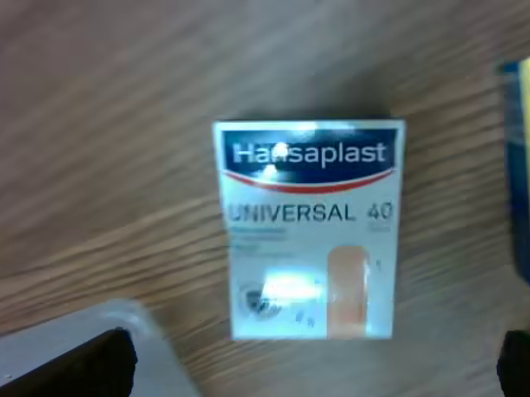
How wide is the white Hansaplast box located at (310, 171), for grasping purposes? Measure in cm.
Just about 7.6 cm.
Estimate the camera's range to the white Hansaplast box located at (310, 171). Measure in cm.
Roughly 16.3 cm.
